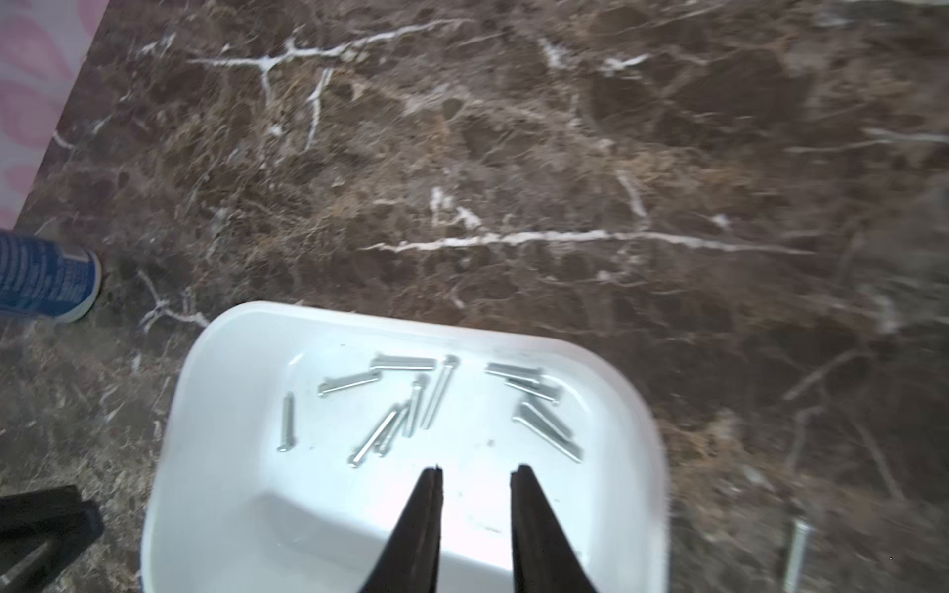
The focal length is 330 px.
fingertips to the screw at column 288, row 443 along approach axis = 0.101m
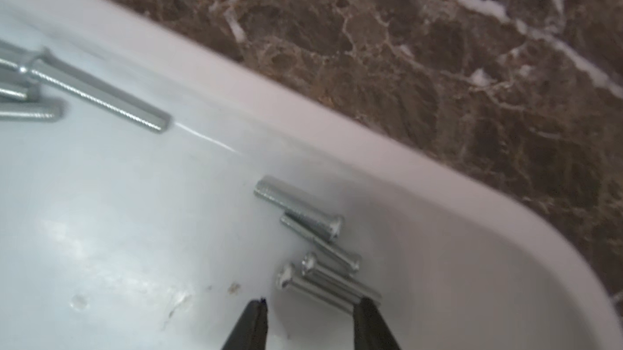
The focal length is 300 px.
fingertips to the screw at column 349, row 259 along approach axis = 0.019m
